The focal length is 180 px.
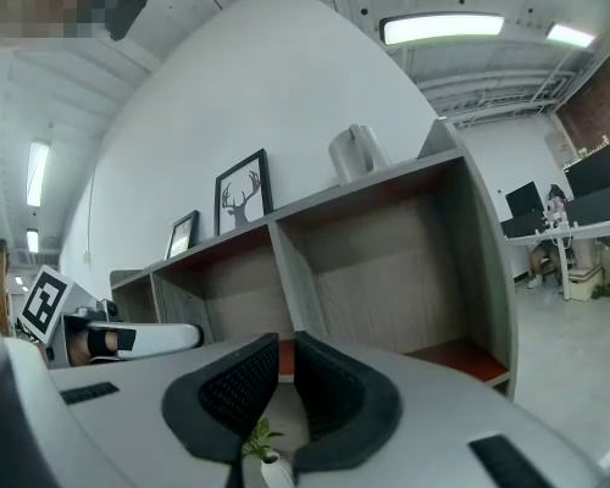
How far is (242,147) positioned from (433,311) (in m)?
0.56

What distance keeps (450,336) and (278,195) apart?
434 millimetres

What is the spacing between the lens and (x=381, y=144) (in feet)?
0.79

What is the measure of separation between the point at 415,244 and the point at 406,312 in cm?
12.2

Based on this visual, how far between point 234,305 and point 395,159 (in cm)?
46.4

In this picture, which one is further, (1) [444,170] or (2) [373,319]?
(2) [373,319]

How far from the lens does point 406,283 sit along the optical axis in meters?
0.30

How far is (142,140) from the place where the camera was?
0.65 m

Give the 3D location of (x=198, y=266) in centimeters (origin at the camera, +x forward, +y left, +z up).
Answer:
(39.9, 25.6, -5.6)

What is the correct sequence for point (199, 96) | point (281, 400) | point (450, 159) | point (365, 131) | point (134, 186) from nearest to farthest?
point (450, 159), point (365, 131), point (281, 400), point (199, 96), point (134, 186)

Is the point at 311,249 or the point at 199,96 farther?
the point at 199,96

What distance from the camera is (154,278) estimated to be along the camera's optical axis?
0.32 m

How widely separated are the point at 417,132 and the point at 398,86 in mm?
135

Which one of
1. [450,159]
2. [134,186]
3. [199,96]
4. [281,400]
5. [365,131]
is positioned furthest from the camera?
[134,186]

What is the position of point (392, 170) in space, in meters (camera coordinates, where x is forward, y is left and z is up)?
(0.194, -0.101, 0.084)

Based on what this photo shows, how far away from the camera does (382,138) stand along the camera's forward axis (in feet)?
1.07

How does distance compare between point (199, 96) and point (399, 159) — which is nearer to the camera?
point (399, 159)

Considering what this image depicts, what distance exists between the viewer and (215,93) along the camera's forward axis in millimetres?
492

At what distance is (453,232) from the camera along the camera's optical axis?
259 mm

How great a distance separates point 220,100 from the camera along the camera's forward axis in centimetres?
47.9

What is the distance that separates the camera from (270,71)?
425 millimetres

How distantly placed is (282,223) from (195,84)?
0.82 meters

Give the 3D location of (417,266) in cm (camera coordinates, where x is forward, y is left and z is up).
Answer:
(29.8, -19.8, -4.0)
